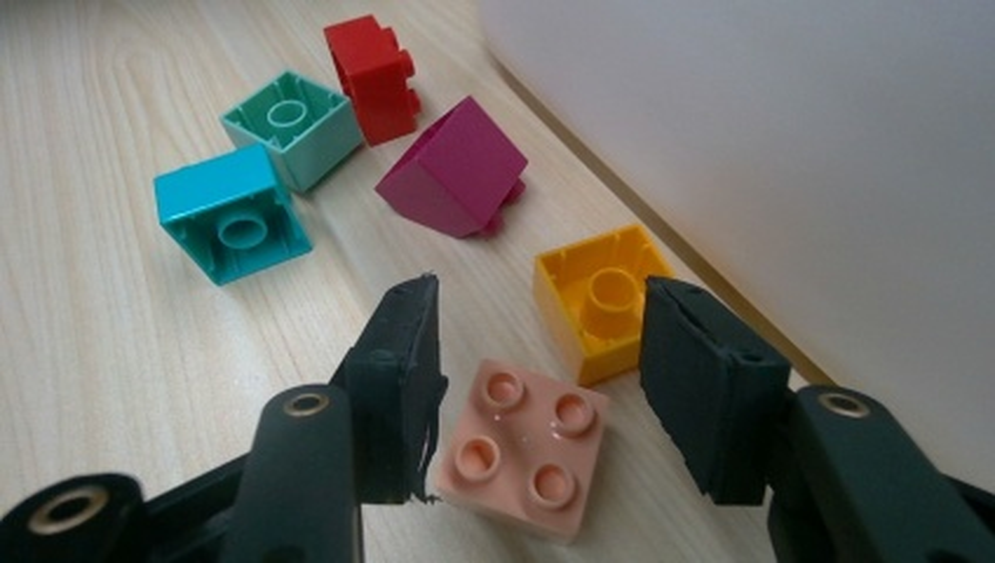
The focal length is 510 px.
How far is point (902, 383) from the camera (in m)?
0.11
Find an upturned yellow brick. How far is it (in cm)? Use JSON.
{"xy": [601, 301], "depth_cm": 13.8}
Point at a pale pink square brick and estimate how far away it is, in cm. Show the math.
Pixel: (526, 451)
Endpoints: (502, 519), (549, 378)
Apparent size = √((549 − 502)² + (519 − 378)²) = 149 px
True size ≈ 3.1 cm
Depth = focal length × true size ÷ apparent size = 510 × 3.1 ÷ 149 = 10.6 cm
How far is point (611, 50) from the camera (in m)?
0.14
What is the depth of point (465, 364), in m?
0.14
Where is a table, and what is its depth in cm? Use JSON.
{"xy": [95, 353], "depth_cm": 14.7}
